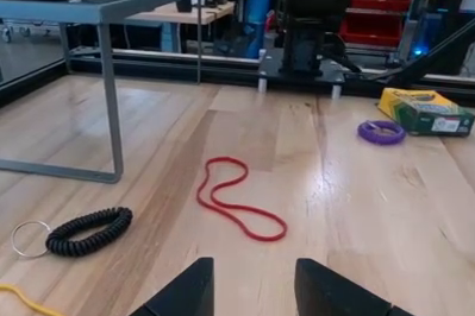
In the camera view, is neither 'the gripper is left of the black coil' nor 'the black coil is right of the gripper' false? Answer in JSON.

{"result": "no"}

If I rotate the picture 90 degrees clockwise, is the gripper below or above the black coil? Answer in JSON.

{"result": "below"}

